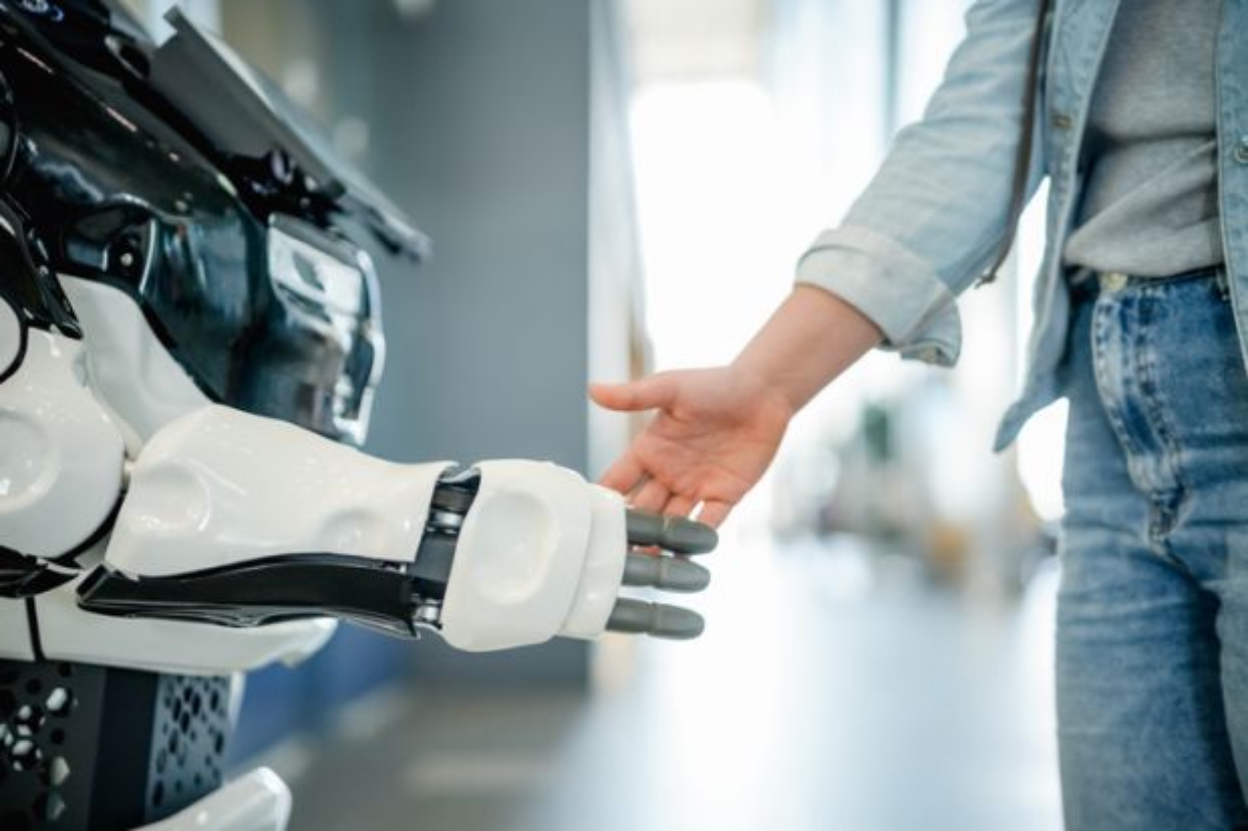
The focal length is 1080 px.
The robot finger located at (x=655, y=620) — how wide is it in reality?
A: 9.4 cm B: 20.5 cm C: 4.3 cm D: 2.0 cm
D: 2.0 cm

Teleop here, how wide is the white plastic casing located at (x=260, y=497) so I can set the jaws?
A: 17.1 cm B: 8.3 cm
B: 8.3 cm

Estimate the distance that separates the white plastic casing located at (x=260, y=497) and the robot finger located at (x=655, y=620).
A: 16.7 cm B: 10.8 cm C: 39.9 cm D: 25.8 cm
D: 25.8 cm

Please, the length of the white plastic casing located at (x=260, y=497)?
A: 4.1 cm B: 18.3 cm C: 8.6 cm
B: 18.3 cm

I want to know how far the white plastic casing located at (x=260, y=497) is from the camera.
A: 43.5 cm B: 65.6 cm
B: 65.6 cm

